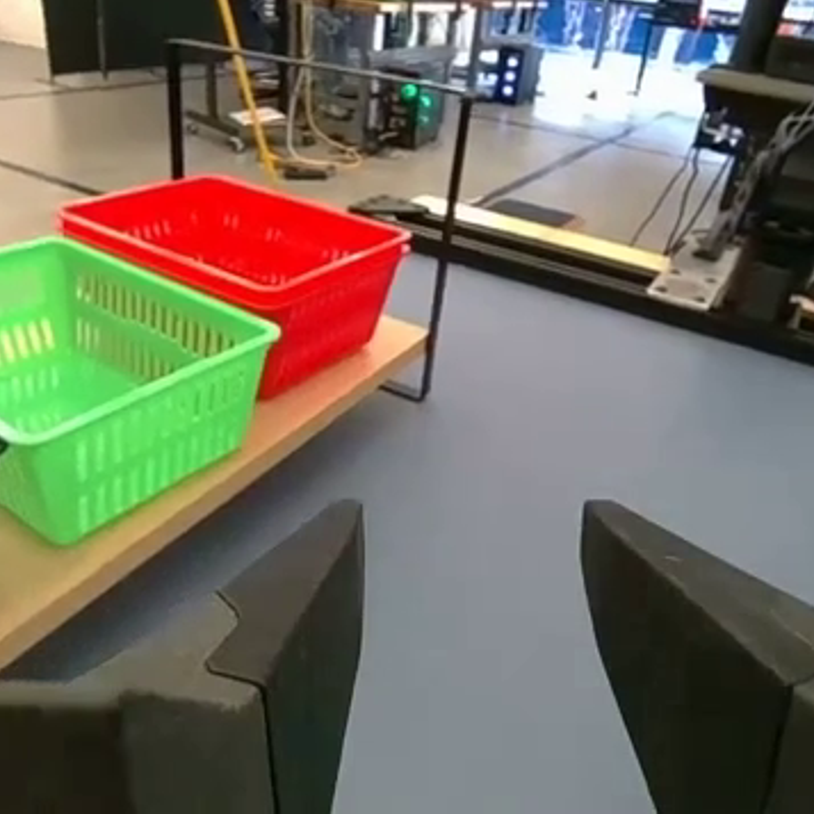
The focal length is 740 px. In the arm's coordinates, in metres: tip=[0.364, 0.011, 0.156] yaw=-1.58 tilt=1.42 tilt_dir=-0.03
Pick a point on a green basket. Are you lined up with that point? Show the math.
Green basket: at (35, 336)
Where the gripper would land if lowered vertically: below the image
Error right in the image ≈ -0.182 m
Error up in the image ≈ 0.254 m
Image right, in the arm's axes = (cos(yaw), sin(yaw)) = (cos(-1.58), sin(-1.58)) = (-0.009, -1.000)
Image up, in the arm's axes = (-sin(yaw), cos(yaw)) = (1.000, -0.009)
Move = error right × image right + error up × image up = -0.182 × (-0.009, -1.000) + 0.254 × (1.000, -0.009) = (0.256, 0.180) m
Target = tip + move = (0.364, 0.011) + (0.256, 0.180) = (0.620, 0.191) m
Distance to move = √(0.256² + 0.180²) = 0.313 m
Lined up (within 0.02 m)? 0.313 ≥ 0.02, so no
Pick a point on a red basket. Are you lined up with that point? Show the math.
Red basket: at (217, 247)
Where the gripper would land if lowered vertically: below the image
Error right in the image ≈ -0.112 m
Error up in the image ≈ 0.352 m
Image right, in the arm's axes = (cos(yaw), sin(yaw)) = (cos(-1.58), sin(-1.58)) = (-0.009, -1.000)
Image up, in the arm's axes = (-sin(yaw), cos(yaw)) = (1.000, -0.009)
Move = error right × image right + error up × image up = -0.112 × (-0.009, -1.000) + 0.352 × (1.000, -0.009) = (0.353, 0.109) m
Target = tip + move = (0.364, 0.011) + (0.353, 0.109) = (0.717, 0.120) m
Distance to move = √(0.353² + 0.109²) = 0.369 m
Lined up (within 0.02 m)? 0.369 ≥ 0.02, so no
